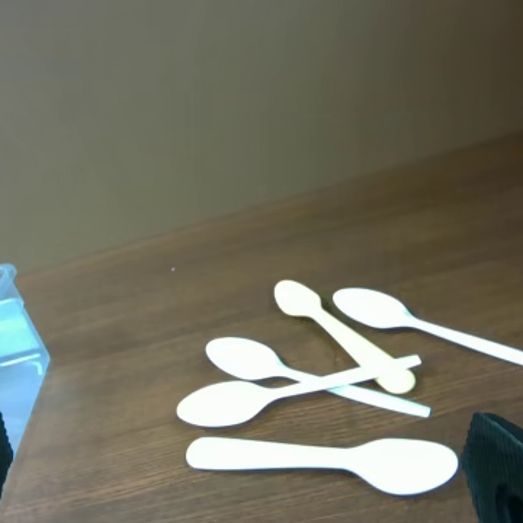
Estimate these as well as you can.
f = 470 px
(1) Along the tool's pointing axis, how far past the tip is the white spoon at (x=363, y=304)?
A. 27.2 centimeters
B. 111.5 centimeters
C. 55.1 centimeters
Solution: A.
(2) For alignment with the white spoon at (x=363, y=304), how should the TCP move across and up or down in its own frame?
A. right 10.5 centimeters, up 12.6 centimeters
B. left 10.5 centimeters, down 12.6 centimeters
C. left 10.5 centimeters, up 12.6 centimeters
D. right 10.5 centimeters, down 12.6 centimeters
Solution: D.
